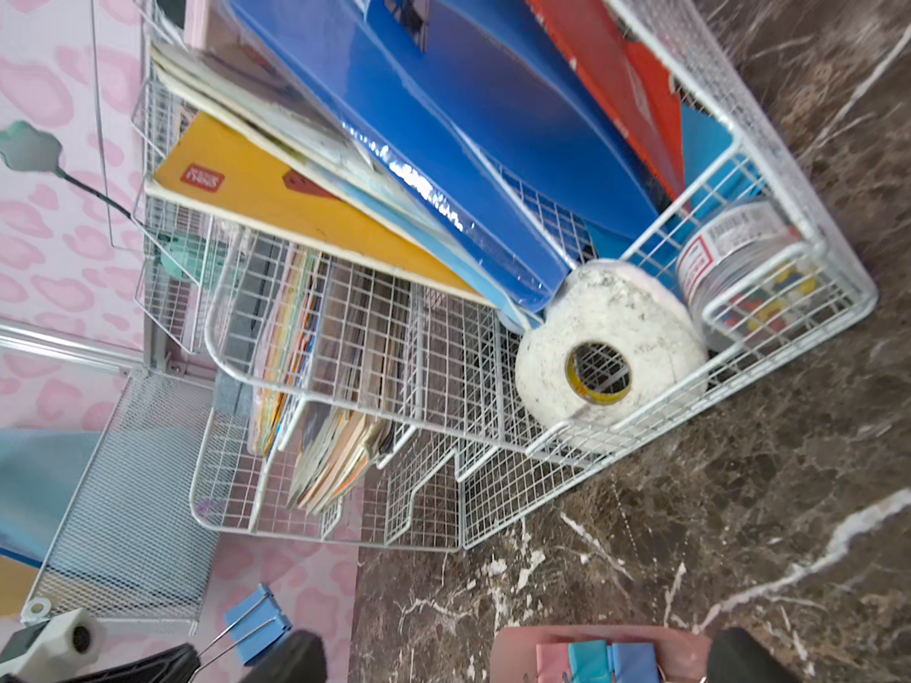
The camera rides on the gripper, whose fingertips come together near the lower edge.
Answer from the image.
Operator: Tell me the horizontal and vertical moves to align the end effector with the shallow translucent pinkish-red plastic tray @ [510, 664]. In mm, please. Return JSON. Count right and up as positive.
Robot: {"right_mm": -1, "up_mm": -215}
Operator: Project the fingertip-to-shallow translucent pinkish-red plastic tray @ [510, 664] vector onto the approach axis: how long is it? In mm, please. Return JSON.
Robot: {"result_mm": 147}
